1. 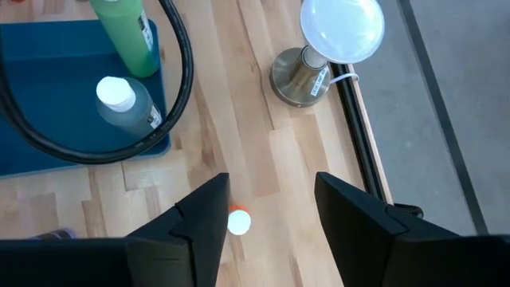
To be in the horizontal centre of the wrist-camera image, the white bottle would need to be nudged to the right.
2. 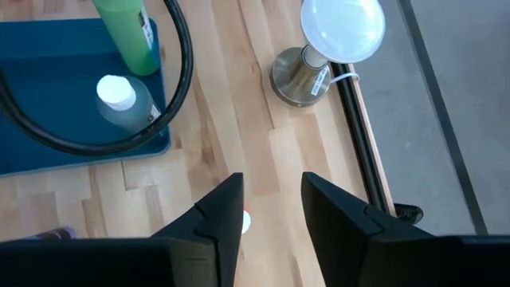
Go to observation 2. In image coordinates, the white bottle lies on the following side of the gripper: left.
